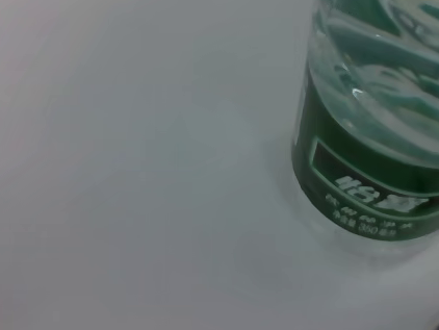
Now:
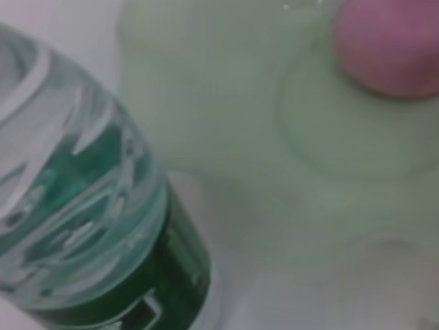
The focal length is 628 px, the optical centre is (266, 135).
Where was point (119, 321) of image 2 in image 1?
[427, 198]
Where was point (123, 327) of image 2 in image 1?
[421, 205]
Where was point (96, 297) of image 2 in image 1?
out of view
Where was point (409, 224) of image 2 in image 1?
out of view
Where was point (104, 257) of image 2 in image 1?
out of view
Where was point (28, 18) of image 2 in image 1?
out of view
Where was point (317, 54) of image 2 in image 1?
out of view
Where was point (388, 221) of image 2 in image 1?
out of view
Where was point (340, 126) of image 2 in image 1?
out of view
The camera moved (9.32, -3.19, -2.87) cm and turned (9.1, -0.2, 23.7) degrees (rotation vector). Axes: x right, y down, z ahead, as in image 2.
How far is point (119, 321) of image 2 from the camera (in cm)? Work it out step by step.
Match in image 1: (427, 198)
Lens distortion: small
Corrected for the turn = (427, 198) rotated by (-9.1, 0.2, -23.7) degrees = (465, 225)
Shift in x = 465 - 119 = 346 px
Pixels from centre = 465 - 266 = 199 px
Depth = (focal length * move right - pixels from centre * move ahead) / shift = (628 * 9.32 - 199 * (-2.87)) / 346 = (5852.96 - (-571.13)) / 346 = 6424.09 / 346 = 18.6 cm
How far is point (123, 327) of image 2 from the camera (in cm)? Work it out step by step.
Match in image 1: (421, 205)
Lens distortion: small
Corrected for the turn = (421, 205) rotated by (-9.1, 0.2, -23.7) degrees = (463, 234)
Shift in x = 463 - 123 = 340 px
Pixels from centre = 463 - 266 = 197 px
Depth = (focal length * move right - pixels from centre * move ahead) / shift = (628 * 9.32 - 197 * (-2.87)) / 340 = (5852.96 - (-565.39)) / 340 = 6418.35 / 340 = 18.9 cm
